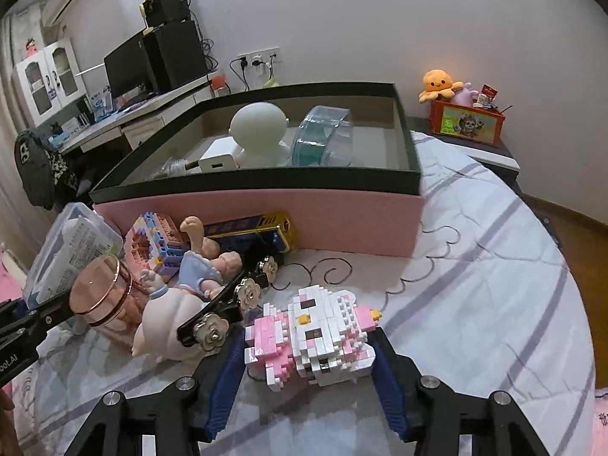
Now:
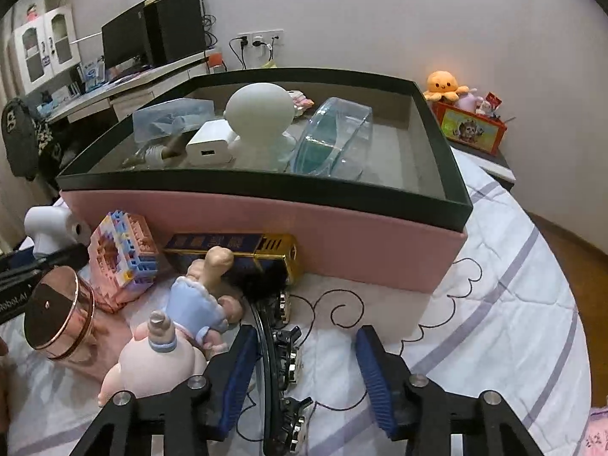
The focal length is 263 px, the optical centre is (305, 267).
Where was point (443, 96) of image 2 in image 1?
[439, 94]
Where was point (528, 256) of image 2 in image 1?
[507, 221]
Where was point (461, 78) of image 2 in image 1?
[455, 74]
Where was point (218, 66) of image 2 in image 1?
[222, 88]
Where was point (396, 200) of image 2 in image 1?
[358, 175]
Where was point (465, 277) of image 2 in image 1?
[443, 240]
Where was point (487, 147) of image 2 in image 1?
[488, 139]
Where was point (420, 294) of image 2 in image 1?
[402, 258]
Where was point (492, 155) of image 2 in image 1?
[495, 146]
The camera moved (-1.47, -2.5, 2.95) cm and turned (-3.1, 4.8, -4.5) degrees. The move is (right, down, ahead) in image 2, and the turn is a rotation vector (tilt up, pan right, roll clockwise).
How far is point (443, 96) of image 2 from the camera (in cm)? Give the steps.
Same point in image 1: (439, 94)
Lens distortion: too large to triangulate
Depth ~ 77.3 cm
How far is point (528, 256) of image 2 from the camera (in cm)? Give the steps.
Same point in image 1: (507, 221)
Lens distortion: too large to triangulate
Depth ~ 14.2 cm
